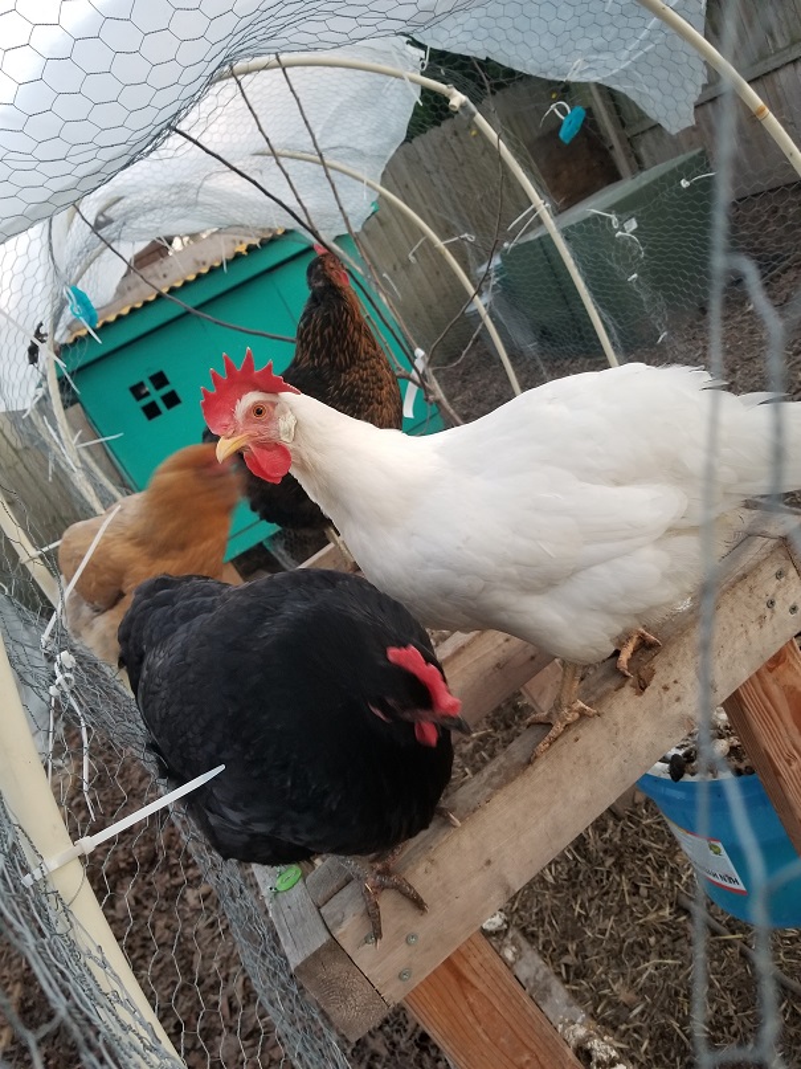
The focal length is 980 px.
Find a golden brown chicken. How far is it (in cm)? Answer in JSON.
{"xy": [148, 542], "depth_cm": 124.7}
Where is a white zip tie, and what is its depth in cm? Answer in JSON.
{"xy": [113, 828], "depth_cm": 60.7}
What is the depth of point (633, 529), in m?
0.819
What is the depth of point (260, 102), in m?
1.466
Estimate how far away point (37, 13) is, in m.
0.633
